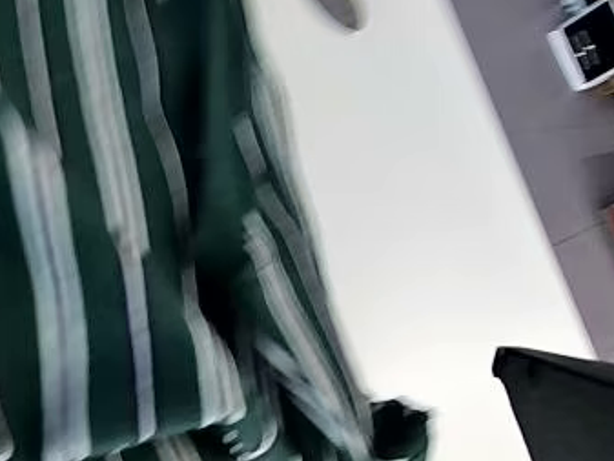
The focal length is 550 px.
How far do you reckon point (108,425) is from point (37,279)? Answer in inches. 1.7
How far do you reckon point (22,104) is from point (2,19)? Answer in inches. 1.2
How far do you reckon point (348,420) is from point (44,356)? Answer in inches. 4.1
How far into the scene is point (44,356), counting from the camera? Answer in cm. 13.2
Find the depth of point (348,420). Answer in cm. 18.9
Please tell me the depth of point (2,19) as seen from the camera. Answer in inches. 6.9
